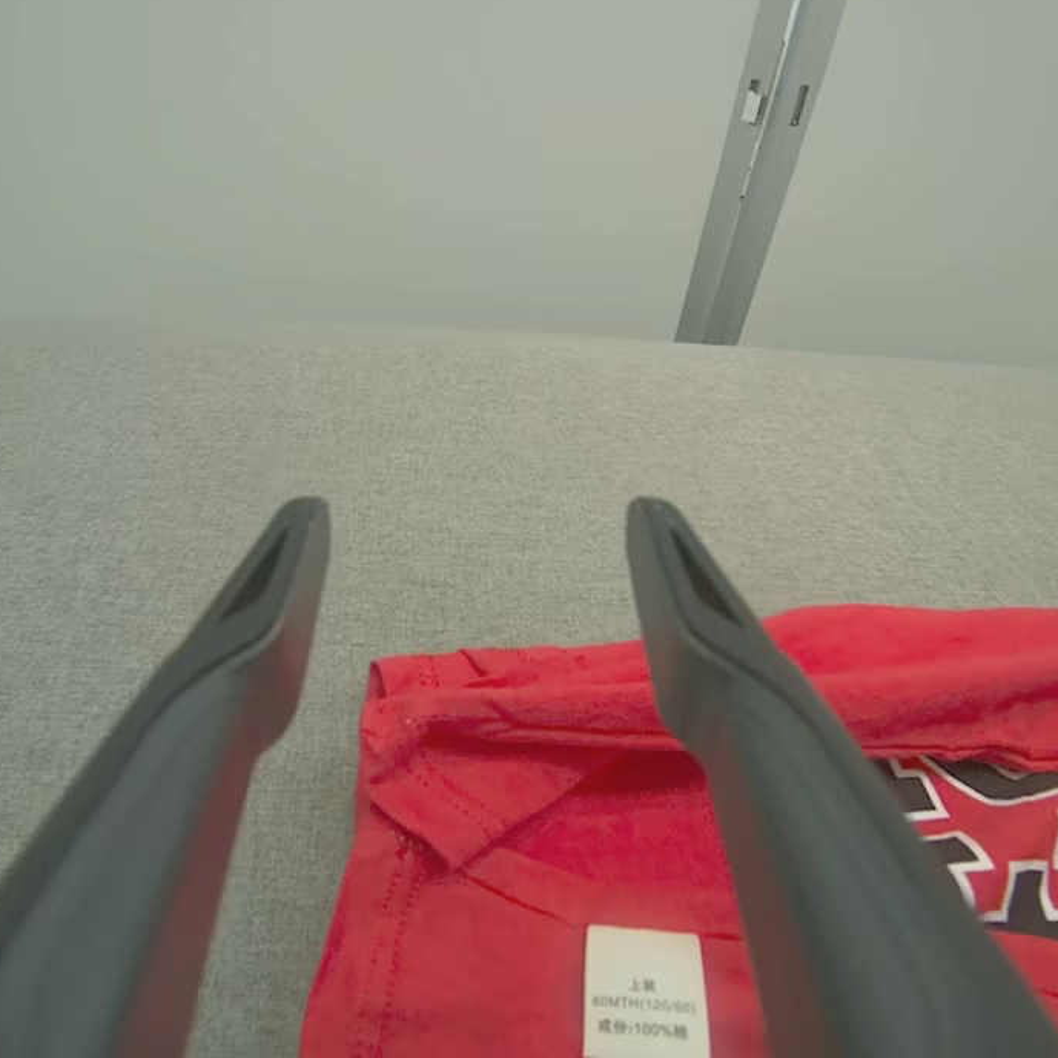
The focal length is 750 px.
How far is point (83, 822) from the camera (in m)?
0.061
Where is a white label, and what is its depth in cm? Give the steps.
Pixel: (645, 1009)
Endpoints: (584, 991), (704, 991)
Apparent size = 704 − 584 = 120 px
Physical size ≈ 2.6 cm
Distance from the camera = focal length × physical size / apparent size = 750 × 2.6 / 120 = 16.2 cm
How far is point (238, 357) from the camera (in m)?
0.419
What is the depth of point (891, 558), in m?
0.297
